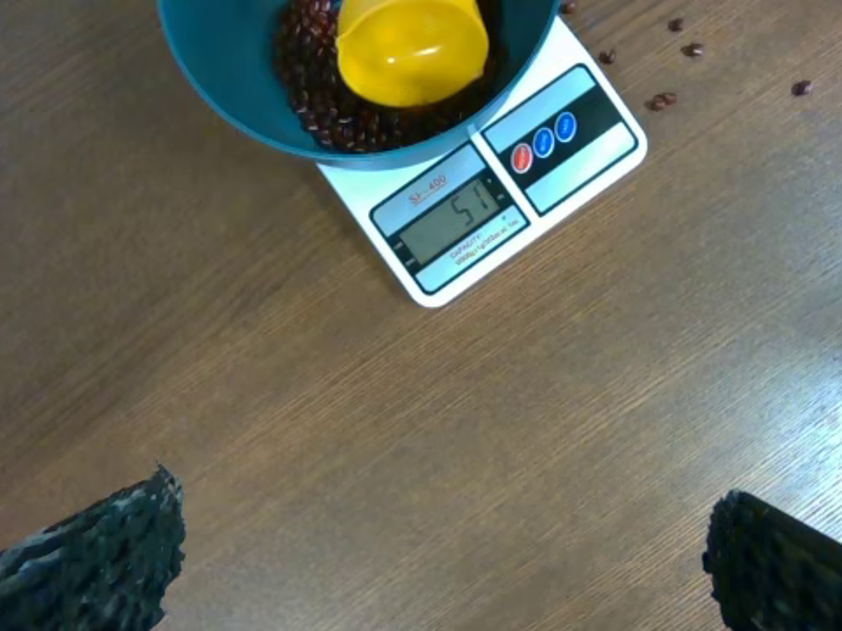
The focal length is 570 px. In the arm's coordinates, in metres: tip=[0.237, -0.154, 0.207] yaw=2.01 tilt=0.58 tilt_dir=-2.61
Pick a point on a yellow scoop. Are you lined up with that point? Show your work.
Yellow scoop: at (413, 42)
Where the gripper would land: (473, 426)
Error right in the image ≈ -0.025 m
Error up in the image ≈ 0.165 m
Image right, in the arm's axes = (cos(yaw), sin(yaw)) = (cos(2.01), sin(2.01)) = (-0.425, 0.905)
Image up, in the arm's axes = (-sin(yaw), cos(yaw)) = (-0.905, -0.425)
Move = error right × image right + error up × image up = -0.025 × (-0.425, 0.905) + 0.165 × (-0.905, -0.425) = (-0.139, -0.093) m
Goal = tip + move = (0.237, -0.154) + (-0.139, -0.093) = (0.098, -0.247) m
Distance to move = √((-0.139)² + (-0.093)²) = 0.167 m
Lined up (within 0.02 m)? 0.167 ≥ 0.02, so no
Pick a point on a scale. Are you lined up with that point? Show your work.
Scale: at (451, 212)
Where the gripper would land: (473, 426)
Error right in the image ≈ -0.012 m
Error up in the image ≈ 0.113 m
Image right, in the arm's axes = (cos(yaw), sin(yaw)) = (cos(2.01), sin(2.01)) = (-0.425, 0.905)
Image up, in the arm's axes = (-sin(yaw), cos(yaw)) = (-0.905, -0.425)
Move = error right × image right + error up × image up = -0.012 × (-0.425, 0.905) + 0.113 × (-0.905, -0.425) = (-0.097, -0.059) m
Goal = tip + move = (0.237, -0.154) + (-0.097, -0.059) = (0.140, -0.213) m
Distance to move = √((-0.097)² + (-0.059)²) = 0.114 m
Lined up (within 0.02 m)? 0.114 ≥ 0.02, so no
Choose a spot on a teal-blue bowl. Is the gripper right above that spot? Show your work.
Teal-blue bowl: at (218, 28)
Where the gripper would land: (473, 426)
Error right in the image ≈ -0.118 m
Error up in the image ≈ 0.182 m
Image right, in the arm's axes = (cos(yaw), sin(yaw)) = (cos(2.01), sin(2.01)) = (-0.425, 0.905)
Image up, in the arm's axes = (-sin(yaw), cos(yaw)) = (-0.905, -0.425)
Move = error right × image right + error up × image up = -0.118 × (-0.425, 0.905) + 0.182 × (-0.905, -0.425) = (-0.115, -0.184) m
Goal = tip + move = (0.237, -0.154) + (-0.115, -0.184) = (0.122, -0.338) m
Distance to move = √((-0.115)² + (-0.184)²) = 0.217 m
Lined up (within 0.02 m)? 0.217 ≥ 0.02, so no
